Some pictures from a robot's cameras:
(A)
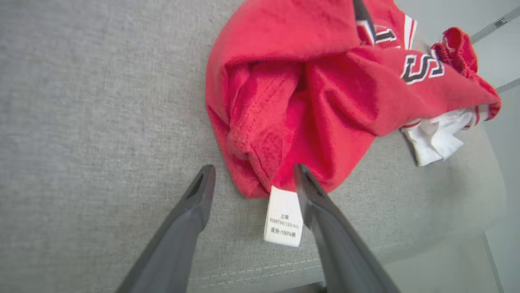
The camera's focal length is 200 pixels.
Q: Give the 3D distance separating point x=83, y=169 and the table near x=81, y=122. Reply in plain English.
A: Estimated: 2.6 cm.
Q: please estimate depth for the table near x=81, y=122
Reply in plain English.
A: Approximately 10.6 cm.
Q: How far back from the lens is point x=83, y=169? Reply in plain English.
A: About 10.2 cm from the camera.
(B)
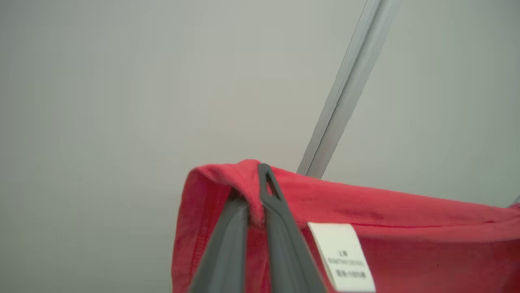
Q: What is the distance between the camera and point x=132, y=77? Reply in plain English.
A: Somewhere near 32.1 cm.
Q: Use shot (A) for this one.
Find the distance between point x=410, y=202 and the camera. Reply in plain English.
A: I'd say 23.5 cm.
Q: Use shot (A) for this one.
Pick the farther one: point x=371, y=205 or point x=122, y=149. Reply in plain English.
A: Probably point x=371, y=205.
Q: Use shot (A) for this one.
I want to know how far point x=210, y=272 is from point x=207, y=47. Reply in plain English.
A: roughly 16.2 cm
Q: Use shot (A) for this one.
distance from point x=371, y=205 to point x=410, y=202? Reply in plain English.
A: Somewhere around 7.5 cm.
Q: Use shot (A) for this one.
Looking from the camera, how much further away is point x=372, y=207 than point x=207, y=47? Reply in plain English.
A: By about 4.6 cm.
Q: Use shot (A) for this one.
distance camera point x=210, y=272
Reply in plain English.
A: Maybe 12.5 cm.
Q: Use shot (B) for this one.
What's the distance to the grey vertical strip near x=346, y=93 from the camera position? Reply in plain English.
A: It's about 42.4 cm away.
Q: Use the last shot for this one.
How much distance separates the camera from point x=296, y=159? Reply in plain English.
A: Point x=296, y=159 sits about 47.0 cm away.
